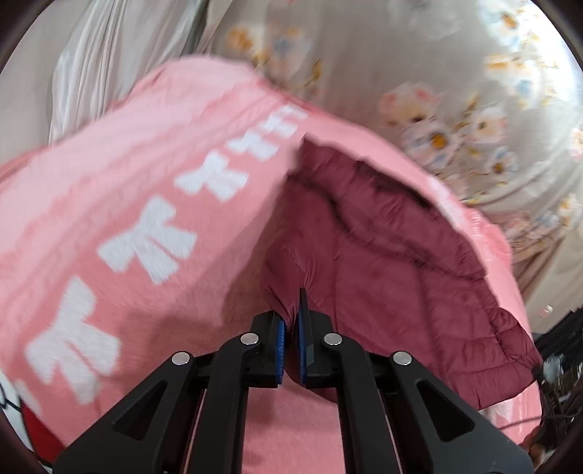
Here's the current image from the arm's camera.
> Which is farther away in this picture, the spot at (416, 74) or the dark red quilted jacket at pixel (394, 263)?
spot at (416, 74)
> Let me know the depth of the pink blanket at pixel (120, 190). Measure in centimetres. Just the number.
24.3
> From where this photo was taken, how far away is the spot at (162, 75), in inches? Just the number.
17.1
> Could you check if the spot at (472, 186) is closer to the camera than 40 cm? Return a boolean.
false
